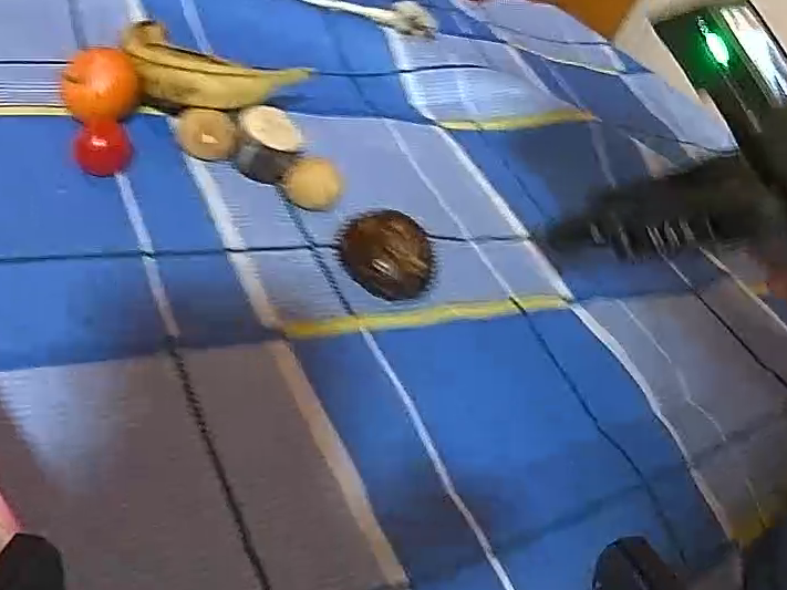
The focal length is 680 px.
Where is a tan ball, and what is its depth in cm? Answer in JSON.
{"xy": [313, 183], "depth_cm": 31.5}
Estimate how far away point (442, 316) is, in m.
0.306
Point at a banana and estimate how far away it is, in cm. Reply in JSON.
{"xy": [211, 78], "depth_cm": 30.5}
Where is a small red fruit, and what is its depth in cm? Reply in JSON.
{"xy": [101, 149], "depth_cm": 28.0}
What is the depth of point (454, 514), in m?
0.233
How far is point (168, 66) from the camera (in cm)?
30.7
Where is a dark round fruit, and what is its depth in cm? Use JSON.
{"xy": [389, 257], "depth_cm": 29.0}
